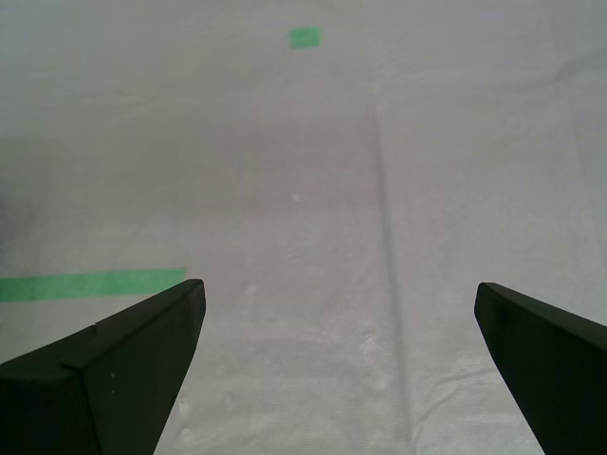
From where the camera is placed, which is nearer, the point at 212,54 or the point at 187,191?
the point at 187,191

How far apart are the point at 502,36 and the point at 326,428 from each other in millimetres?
368

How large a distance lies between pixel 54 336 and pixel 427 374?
0.281 metres

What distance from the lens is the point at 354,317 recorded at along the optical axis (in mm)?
279

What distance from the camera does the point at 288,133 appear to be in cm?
31.0

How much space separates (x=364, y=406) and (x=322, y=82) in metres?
0.265

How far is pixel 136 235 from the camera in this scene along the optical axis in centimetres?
29.1

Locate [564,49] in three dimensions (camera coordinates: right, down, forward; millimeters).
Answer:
(232, -165, 330)

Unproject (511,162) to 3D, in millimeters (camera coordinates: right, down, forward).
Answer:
(170, -57, 306)

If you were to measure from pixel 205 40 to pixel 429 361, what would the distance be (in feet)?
1.092

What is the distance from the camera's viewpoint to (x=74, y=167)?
0.303m

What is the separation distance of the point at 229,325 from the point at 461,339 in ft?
0.574

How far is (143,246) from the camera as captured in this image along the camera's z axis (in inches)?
11.37

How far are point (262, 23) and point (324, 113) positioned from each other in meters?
0.109

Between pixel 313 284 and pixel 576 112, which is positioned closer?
pixel 313 284

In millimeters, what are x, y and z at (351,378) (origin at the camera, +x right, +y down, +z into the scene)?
(30, 110, 270)

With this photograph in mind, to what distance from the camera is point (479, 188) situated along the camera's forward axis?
0.988ft

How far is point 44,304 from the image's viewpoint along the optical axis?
0.915ft

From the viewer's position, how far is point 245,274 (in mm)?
285

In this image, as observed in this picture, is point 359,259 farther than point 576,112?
No

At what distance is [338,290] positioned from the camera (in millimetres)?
283
